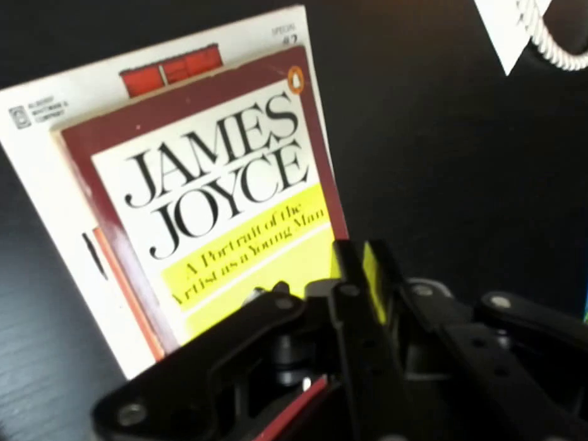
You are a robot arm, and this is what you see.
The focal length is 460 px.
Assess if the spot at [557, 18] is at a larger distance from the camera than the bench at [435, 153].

Yes.

